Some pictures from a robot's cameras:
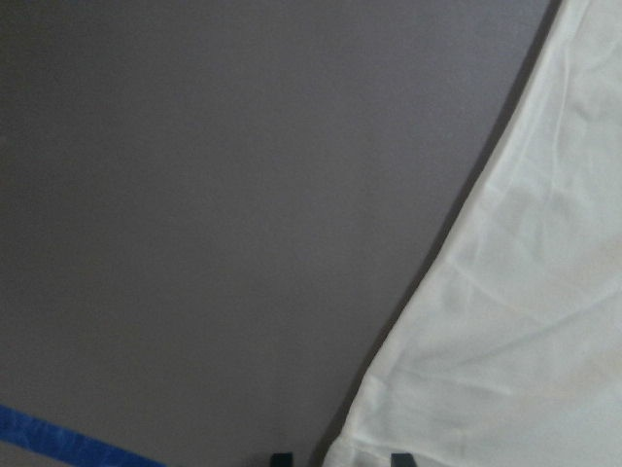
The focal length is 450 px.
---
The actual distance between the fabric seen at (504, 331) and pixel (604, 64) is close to 4 inches.
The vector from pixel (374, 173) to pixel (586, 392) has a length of 5 inches.
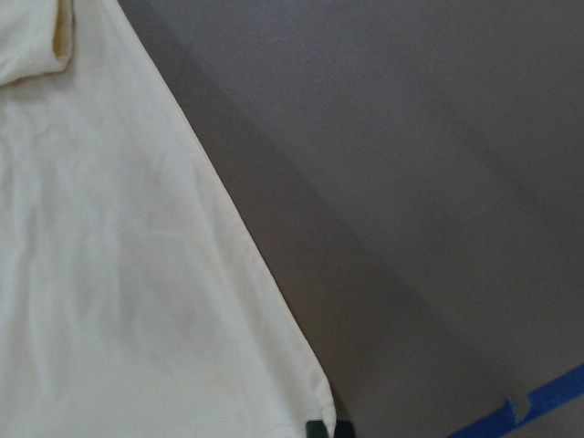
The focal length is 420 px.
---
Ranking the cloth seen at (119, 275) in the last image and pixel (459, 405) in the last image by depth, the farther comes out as the cloth seen at (119, 275) in the last image.
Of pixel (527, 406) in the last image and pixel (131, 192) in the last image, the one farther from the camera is pixel (131, 192) in the last image.
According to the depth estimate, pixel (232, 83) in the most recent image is 8 inches from the camera.
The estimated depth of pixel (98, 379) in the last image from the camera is 8 inches.
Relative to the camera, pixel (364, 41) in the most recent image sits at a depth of 8 inches.
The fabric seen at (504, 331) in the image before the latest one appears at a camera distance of 7 inches.
